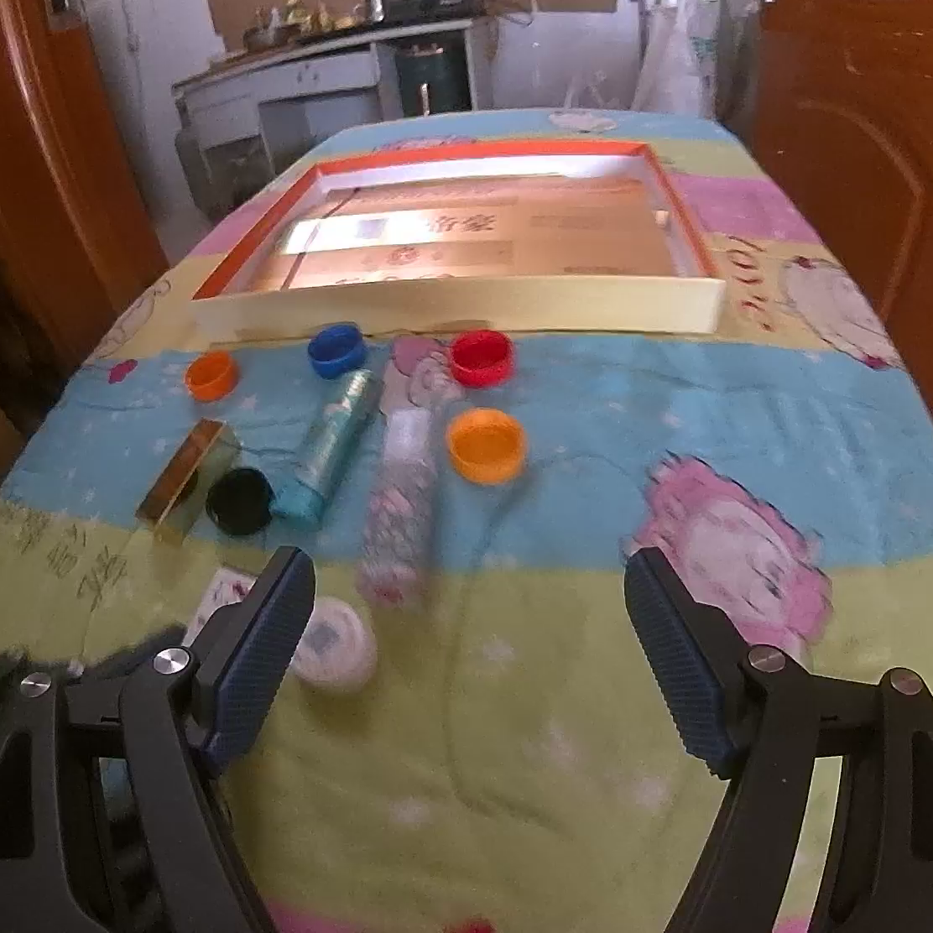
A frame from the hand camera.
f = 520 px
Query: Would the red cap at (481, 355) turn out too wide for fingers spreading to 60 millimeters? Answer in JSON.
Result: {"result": false}
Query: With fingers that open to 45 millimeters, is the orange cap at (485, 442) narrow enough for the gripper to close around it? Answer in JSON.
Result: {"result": true}
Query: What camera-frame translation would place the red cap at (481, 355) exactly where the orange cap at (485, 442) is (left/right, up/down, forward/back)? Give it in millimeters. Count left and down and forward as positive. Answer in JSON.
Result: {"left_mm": -1, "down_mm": 40, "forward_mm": -41}
